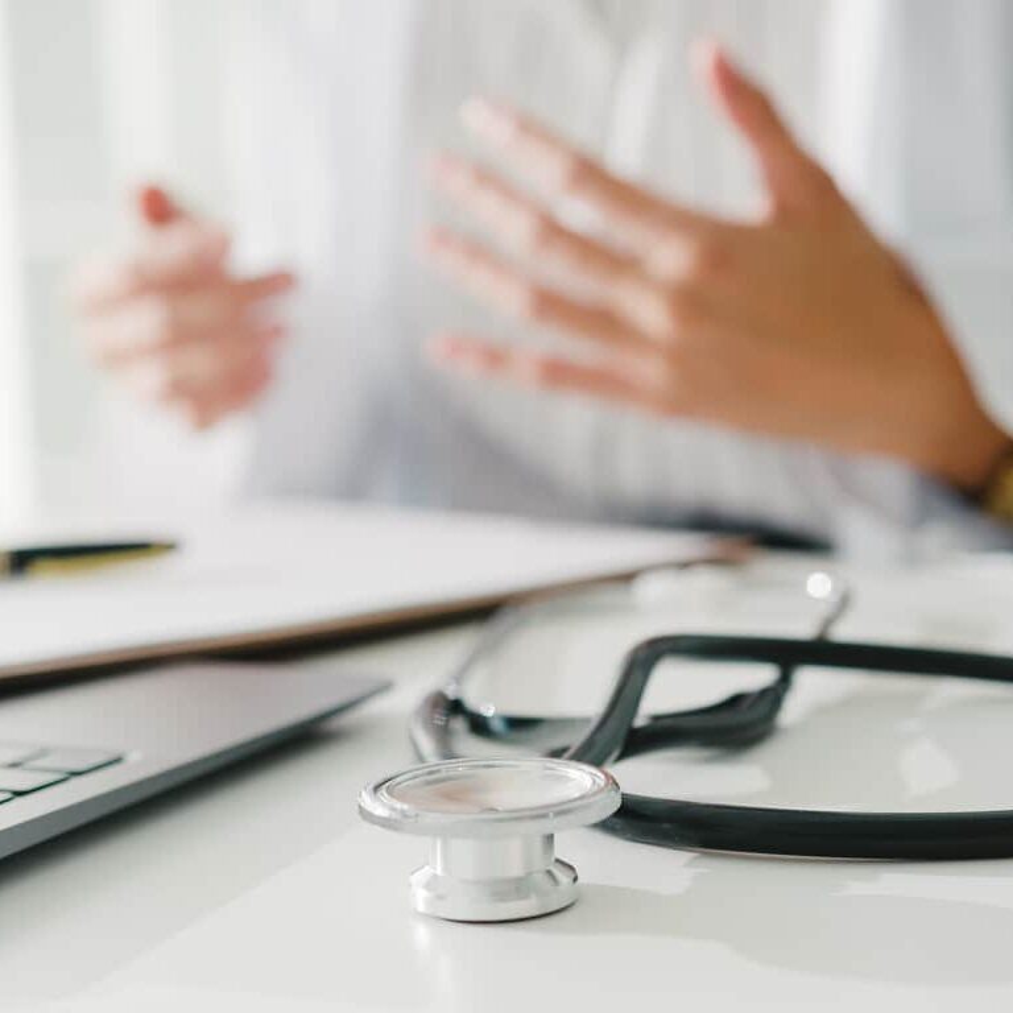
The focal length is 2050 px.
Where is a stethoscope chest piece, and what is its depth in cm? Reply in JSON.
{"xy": [491, 831], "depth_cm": 36.6}
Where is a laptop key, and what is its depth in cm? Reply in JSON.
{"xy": [71, 760], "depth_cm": 40.7}
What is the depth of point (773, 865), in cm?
38.9
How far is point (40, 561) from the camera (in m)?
0.57
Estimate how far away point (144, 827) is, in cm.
40.8
